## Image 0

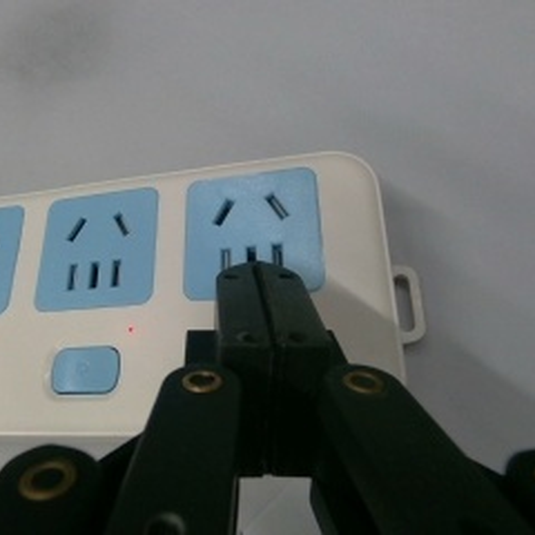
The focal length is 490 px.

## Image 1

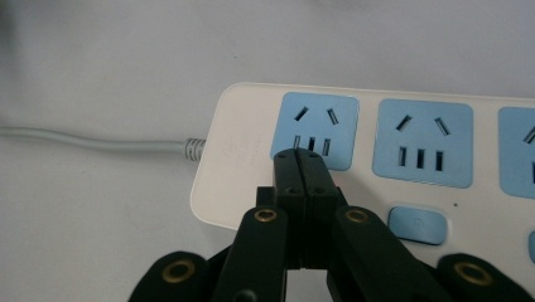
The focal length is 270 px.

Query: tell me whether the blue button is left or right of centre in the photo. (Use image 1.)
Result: Right
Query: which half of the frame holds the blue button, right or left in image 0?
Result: Left
